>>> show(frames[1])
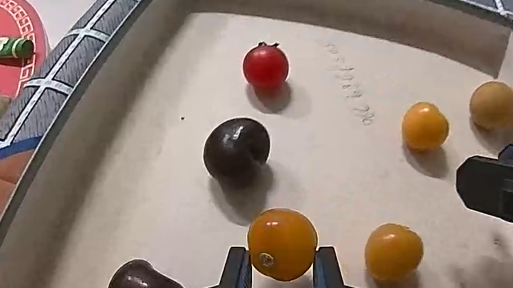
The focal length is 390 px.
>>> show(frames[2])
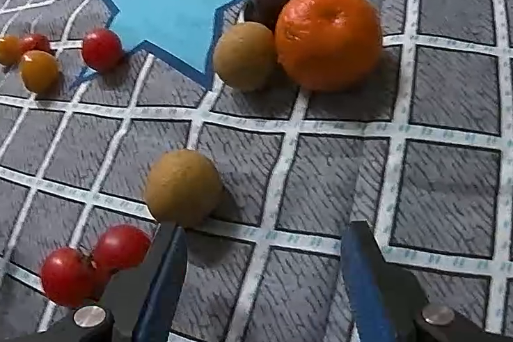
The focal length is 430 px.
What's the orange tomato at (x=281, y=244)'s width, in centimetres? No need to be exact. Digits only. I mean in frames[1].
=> 2
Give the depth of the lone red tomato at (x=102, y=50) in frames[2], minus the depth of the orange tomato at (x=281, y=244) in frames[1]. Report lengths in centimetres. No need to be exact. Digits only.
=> 8
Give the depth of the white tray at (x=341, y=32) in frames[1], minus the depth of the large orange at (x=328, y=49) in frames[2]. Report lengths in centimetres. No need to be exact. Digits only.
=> 8
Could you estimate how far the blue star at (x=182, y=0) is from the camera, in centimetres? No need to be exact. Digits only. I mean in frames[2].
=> 22
